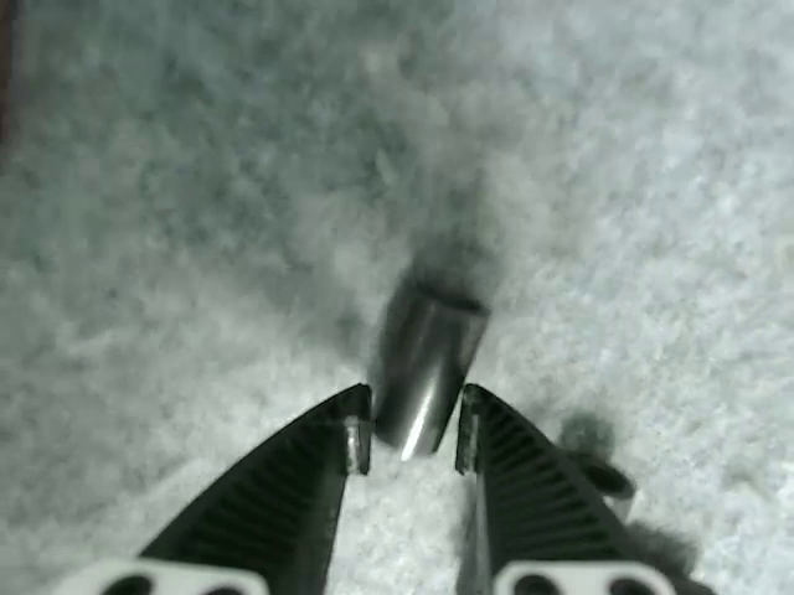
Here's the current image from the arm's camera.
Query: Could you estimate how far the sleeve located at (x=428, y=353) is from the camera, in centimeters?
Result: 12.0 centimeters
